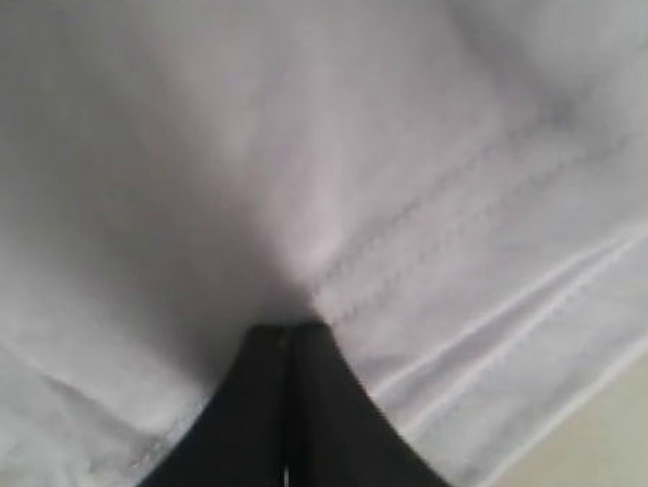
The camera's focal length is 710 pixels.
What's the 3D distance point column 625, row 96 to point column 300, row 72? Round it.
Roughly 5 centimeters.
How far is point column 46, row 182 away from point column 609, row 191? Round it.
Around 9 centimeters.
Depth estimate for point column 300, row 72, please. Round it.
Depth: 11 centimeters.
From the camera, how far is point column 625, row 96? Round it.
Somewhere near 10 centimeters.
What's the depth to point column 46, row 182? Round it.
That's 11 centimeters.
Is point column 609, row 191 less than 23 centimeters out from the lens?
yes
